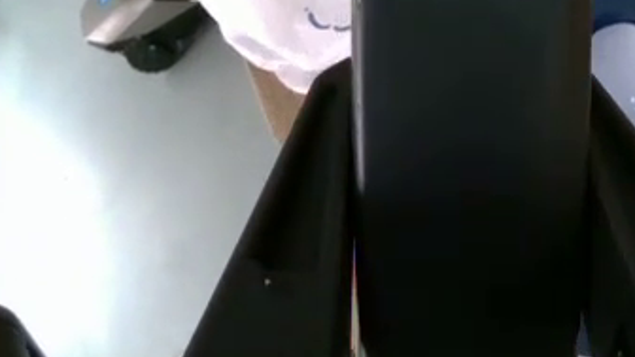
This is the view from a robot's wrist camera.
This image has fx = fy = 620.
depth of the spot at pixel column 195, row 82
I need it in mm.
1537 millimetres

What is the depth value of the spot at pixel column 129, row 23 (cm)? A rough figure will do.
147 centimetres

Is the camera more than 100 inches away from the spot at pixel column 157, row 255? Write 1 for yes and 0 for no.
0

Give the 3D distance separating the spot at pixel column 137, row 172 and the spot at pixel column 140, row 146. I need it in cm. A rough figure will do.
7 centimetres

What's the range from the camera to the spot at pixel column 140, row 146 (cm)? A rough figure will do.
161 centimetres

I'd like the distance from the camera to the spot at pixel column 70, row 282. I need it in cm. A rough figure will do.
162 centimetres

